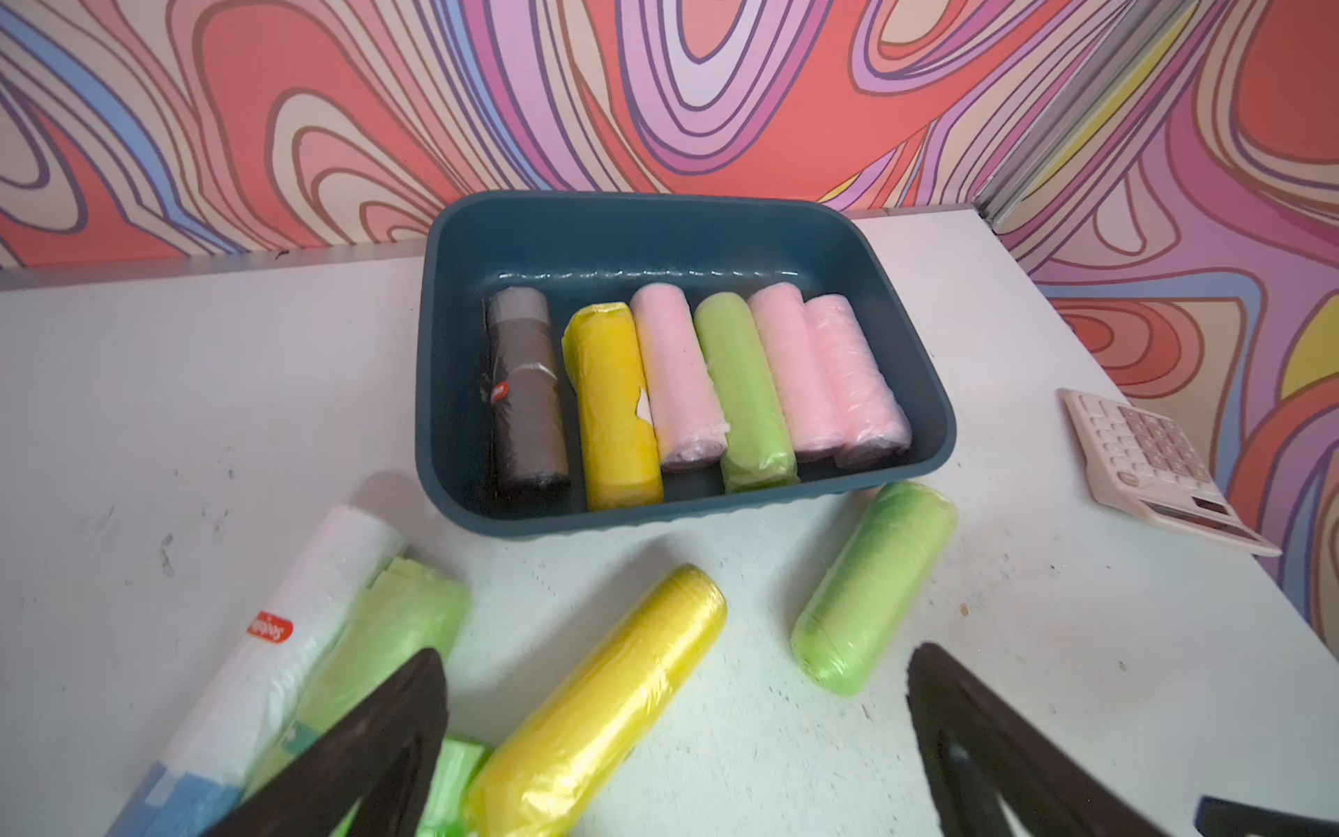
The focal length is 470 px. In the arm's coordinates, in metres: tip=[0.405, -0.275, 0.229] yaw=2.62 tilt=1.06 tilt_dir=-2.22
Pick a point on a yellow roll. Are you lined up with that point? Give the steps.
Yellow roll: pixel (601, 695)
Going straight down, the gripper lands at: (598, 712)
Error right in the picture ≈ 0.000 m
Error up in the picture ≈ 0.007 m
Picture right, in the arm's axes = (cos(yaw), sin(yaw)) = (cos(2.62), sin(2.62)) = (-0.867, 0.498)
Picture up, in the arm's axes = (-sin(yaw), cos(yaw)) = (-0.498, -0.867)
Move = error right × picture right + error up × picture up = 0.000 × (-0.867, 0.498) + 0.007 × (-0.498, -0.867) = (-0.003, -0.006) m
Goal = tip + move = (0.405, -0.275) + (-0.003, -0.006) = (0.402, -0.281) m
Length of the move = √((-0.003)² + (-0.006)²) = 0.007 m
Lined up (within 0.02 m)? 0.007 < 0.02, so yes
